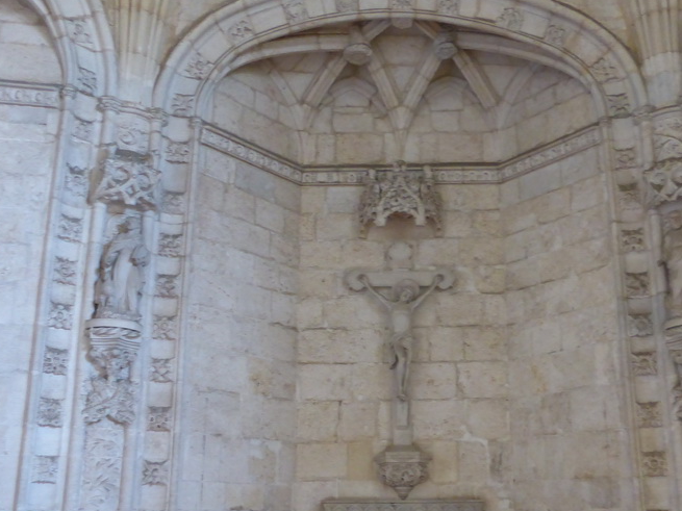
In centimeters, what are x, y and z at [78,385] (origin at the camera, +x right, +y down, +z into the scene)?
(-244, 122, 797)

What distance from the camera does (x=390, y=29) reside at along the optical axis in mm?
10464

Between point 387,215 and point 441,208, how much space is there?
2.48 ft

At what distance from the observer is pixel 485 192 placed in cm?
1042

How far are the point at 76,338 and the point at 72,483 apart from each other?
4.40 ft

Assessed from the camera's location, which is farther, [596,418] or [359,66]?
[359,66]

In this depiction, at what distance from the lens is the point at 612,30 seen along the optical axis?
30.5 feet

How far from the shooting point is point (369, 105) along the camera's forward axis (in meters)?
11.1

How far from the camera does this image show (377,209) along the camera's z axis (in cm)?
1009

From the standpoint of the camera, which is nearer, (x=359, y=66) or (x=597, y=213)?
(x=597, y=213)

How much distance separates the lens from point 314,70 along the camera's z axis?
35.6 ft

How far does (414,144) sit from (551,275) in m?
2.61

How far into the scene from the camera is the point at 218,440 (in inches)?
349

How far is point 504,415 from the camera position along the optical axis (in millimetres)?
9487

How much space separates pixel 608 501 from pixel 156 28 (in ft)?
22.7

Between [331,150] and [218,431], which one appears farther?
[331,150]

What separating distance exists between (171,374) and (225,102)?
344 cm

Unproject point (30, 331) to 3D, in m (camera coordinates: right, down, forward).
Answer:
(-2.86, 0.71, 7.97)

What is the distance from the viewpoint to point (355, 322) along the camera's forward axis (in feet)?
32.9

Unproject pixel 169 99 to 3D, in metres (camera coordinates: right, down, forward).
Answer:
(-1.84, -1.68, 9.35)

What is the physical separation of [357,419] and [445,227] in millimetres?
2591
